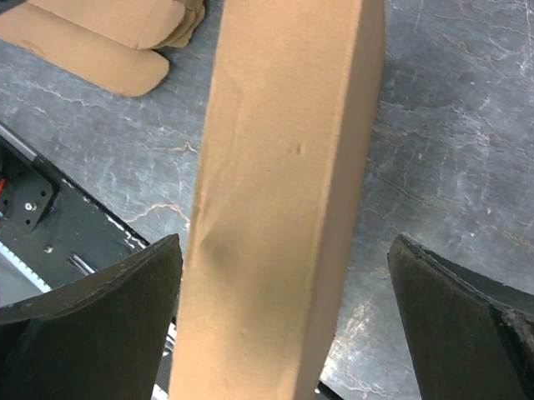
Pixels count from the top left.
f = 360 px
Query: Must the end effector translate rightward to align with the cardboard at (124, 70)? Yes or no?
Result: no
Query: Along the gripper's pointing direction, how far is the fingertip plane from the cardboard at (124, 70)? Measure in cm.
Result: 26.5
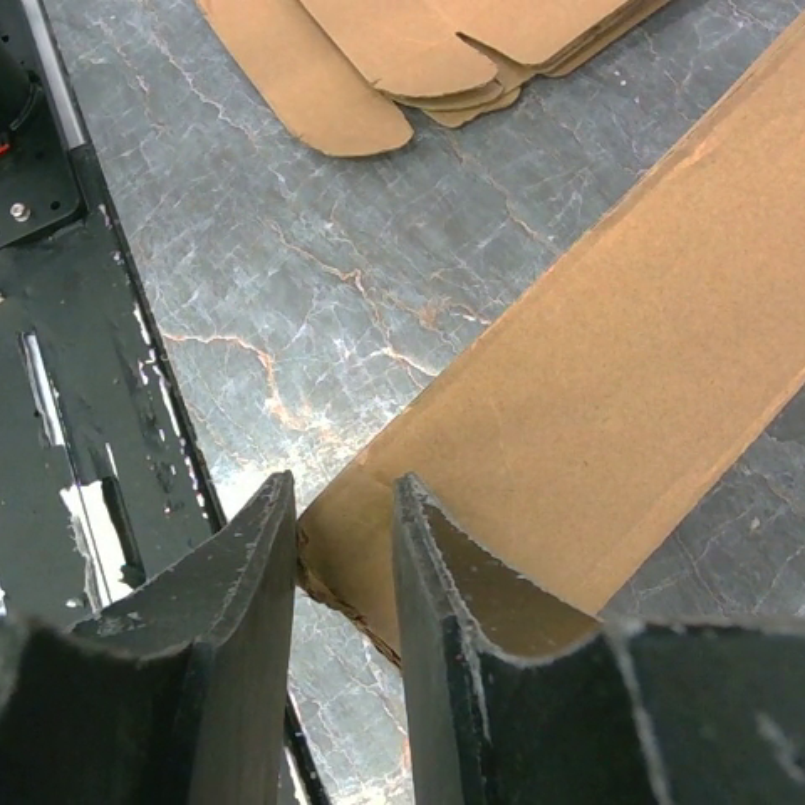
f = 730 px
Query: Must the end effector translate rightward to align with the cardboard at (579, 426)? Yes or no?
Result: yes
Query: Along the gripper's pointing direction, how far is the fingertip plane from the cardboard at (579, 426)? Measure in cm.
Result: 1.2
